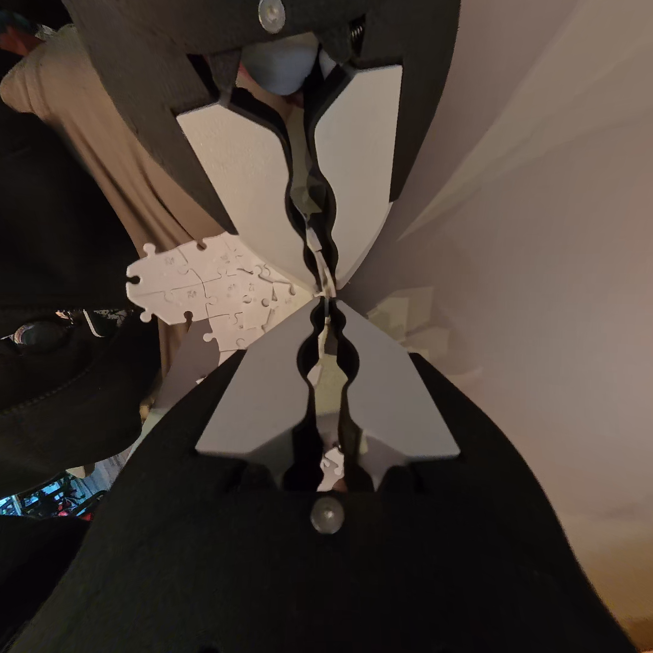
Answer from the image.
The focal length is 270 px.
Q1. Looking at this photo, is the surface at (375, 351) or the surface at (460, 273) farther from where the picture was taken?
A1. The surface at (460, 273).

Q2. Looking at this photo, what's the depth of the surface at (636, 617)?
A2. 122 millimeters.

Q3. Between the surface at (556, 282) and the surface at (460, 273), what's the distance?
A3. 35 millimeters.

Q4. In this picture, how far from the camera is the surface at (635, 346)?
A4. 101 millimeters.

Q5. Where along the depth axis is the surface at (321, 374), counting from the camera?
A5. 186 millimeters.

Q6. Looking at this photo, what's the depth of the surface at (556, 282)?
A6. 108 millimeters.

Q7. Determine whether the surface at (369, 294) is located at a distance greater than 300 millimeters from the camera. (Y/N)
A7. N.

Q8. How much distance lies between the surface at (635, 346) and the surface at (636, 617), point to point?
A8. 127 millimeters.

